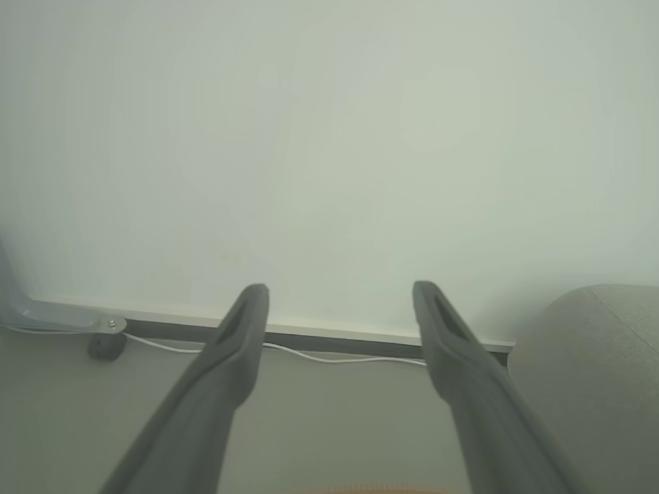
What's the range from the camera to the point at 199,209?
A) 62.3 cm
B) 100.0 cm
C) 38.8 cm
A)
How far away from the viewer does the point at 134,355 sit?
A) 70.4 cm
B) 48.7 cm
A)
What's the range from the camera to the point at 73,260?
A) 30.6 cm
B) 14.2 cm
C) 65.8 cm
C)
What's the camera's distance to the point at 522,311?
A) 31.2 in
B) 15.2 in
A)
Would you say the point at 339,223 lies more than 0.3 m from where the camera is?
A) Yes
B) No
A)
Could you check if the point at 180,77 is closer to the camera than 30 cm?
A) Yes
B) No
B)
